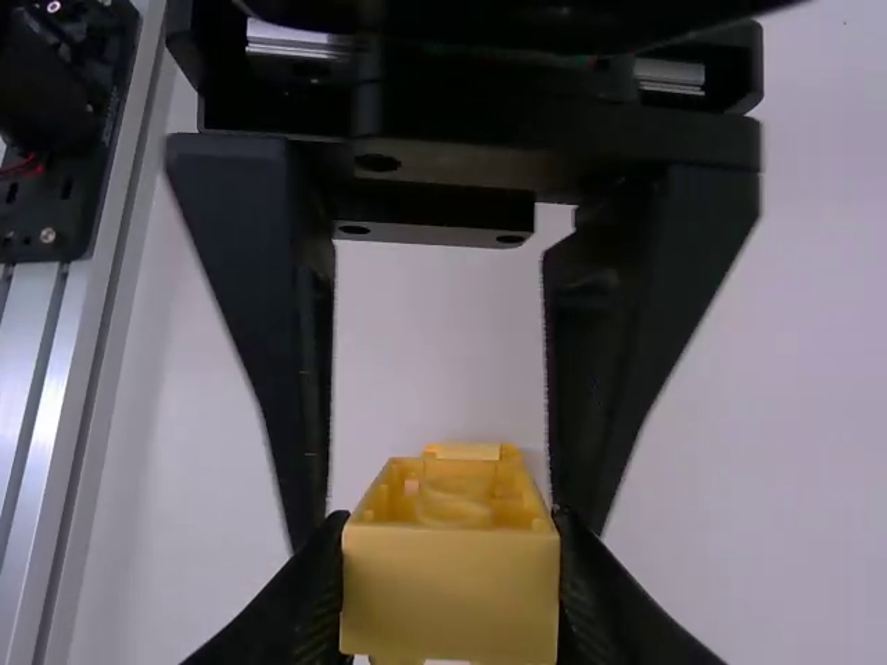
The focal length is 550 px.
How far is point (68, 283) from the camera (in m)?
0.337
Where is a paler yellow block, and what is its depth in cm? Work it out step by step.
Position in the image: (451, 541)
Edges: (344, 554), (559, 554)
Apparent size = 559 - 344 = 215 px
Actual size ≈ 3.1 cm
Depth = focal length · actual size / apparent size = 550 · 3.1 / 215 = 7.9 cm
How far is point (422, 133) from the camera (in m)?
0.084
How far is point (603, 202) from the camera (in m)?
0.110
